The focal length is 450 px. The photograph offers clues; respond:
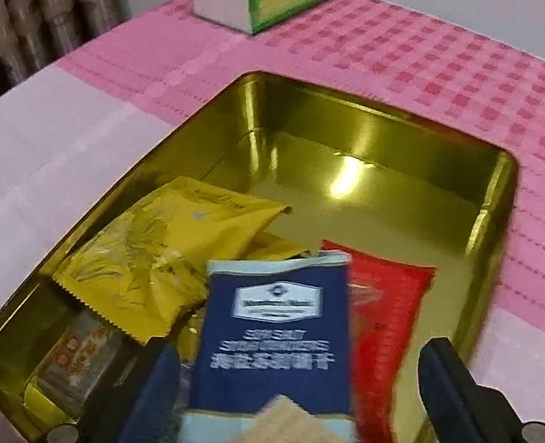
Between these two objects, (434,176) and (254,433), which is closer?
(254,433)

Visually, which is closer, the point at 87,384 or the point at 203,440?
the point at 203,440

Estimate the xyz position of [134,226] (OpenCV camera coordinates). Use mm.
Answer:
(-64, 2, 201)

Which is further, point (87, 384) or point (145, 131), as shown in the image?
point (145, 131)

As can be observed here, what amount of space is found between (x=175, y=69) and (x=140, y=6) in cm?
53.5

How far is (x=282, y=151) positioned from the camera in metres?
0.292

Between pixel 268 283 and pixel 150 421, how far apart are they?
0.083 metres

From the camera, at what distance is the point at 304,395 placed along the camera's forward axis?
0.421 ft

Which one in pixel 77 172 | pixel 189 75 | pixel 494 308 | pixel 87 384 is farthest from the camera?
pixel 189 75

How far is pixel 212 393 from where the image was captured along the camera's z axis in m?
0.135

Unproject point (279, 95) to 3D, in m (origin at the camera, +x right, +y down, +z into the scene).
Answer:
(0.004, -0.079, 0.276)

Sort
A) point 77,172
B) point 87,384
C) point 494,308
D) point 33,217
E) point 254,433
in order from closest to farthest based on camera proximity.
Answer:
point 254,433 < point 87,384 < point 494,308 < point 33,217 < point 77,172

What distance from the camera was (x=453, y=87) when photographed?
34.1 cm

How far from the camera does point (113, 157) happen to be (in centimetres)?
30.4

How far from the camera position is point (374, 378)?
0.165 meters

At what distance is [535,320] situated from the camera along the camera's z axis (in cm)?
20.3

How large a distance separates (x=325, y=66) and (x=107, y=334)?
0.918 feet

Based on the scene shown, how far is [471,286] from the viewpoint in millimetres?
217

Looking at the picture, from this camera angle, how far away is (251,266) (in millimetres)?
174

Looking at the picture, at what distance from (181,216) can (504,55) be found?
14.03 inches

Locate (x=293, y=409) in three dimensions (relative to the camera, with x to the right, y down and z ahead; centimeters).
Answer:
(0.6, 5.5, 12.5)

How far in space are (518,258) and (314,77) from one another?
0.704 ft

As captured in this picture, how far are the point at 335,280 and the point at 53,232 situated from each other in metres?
0.192
